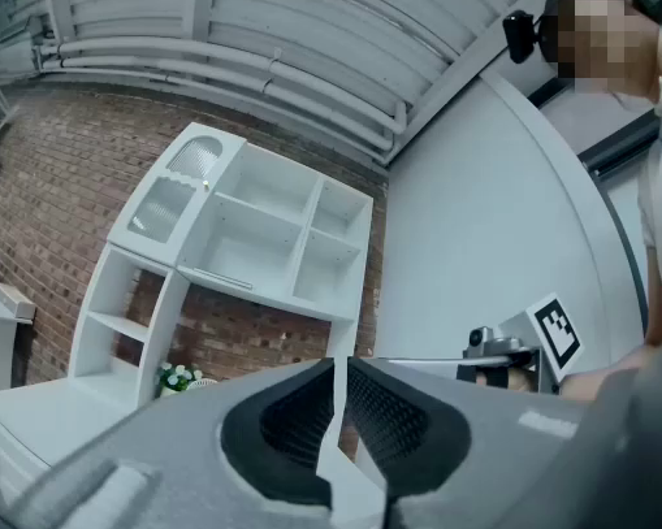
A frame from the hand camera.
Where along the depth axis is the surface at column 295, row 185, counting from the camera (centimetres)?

approx. 100.6 cm

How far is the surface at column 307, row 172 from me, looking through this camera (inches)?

approx. 36.3 in

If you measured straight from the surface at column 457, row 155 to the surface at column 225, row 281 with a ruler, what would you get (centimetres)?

approx. 134.4 cm

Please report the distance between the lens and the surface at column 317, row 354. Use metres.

approx. 0.968 m

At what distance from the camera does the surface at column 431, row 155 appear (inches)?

approx. 45.7 in

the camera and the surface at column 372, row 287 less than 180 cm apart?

yes

